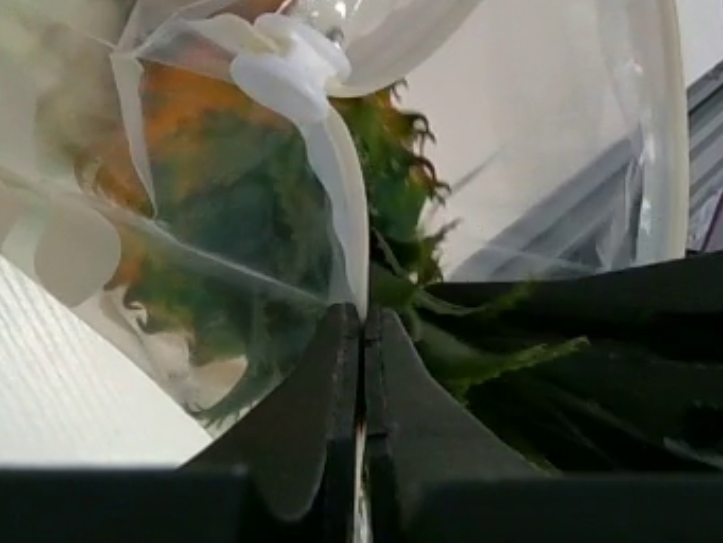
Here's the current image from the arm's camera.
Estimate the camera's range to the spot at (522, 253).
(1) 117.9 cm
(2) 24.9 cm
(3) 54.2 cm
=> (3)
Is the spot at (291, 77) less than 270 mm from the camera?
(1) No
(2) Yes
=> (2)
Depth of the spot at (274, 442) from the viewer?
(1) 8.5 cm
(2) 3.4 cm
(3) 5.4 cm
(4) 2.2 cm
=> (1)
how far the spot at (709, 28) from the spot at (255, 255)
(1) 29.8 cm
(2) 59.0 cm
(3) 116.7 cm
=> (2)
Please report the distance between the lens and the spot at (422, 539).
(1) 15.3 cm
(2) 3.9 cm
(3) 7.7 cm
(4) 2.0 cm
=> (2)
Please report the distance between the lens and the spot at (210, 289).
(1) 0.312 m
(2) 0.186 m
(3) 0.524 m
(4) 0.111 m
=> (2)
